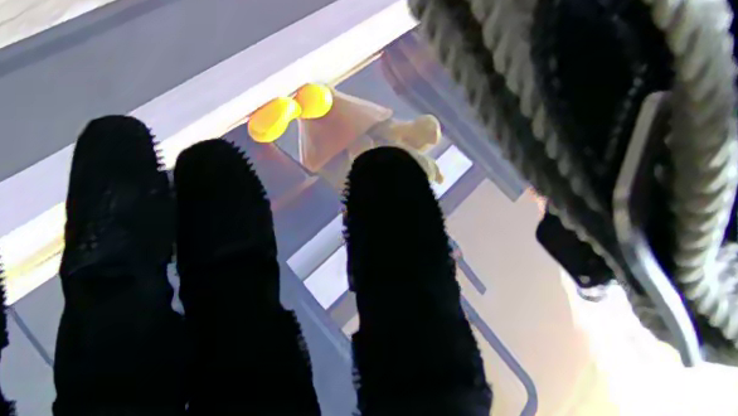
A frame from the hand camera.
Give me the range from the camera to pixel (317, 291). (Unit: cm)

50.2

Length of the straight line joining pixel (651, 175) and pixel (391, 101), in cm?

52.9

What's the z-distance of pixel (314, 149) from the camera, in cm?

55.6

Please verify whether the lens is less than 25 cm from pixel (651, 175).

Yes.

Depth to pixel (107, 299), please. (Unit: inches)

3.6

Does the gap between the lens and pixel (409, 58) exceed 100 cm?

No.

